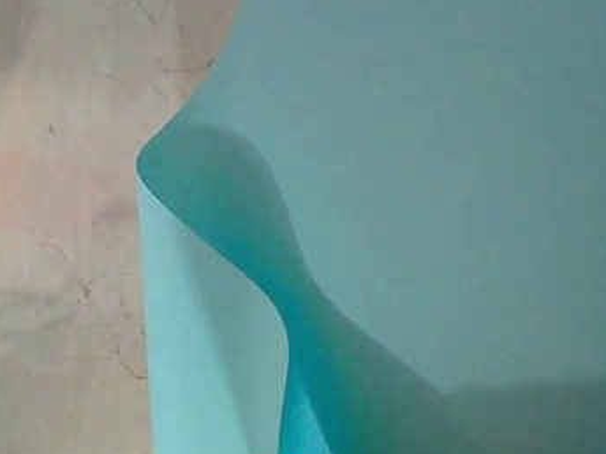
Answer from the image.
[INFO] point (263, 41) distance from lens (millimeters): 120
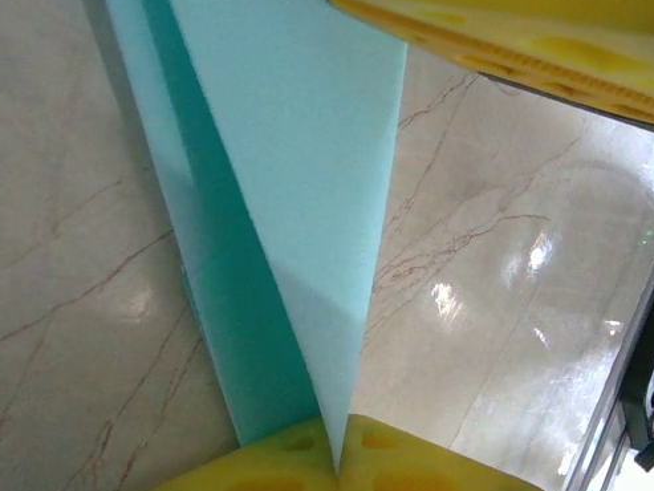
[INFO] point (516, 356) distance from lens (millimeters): 151
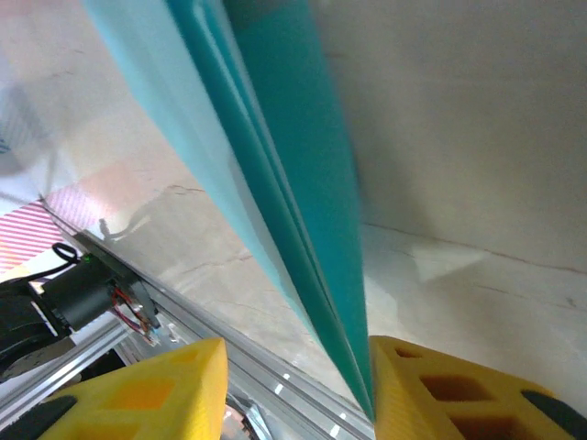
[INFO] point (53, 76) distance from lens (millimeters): 192
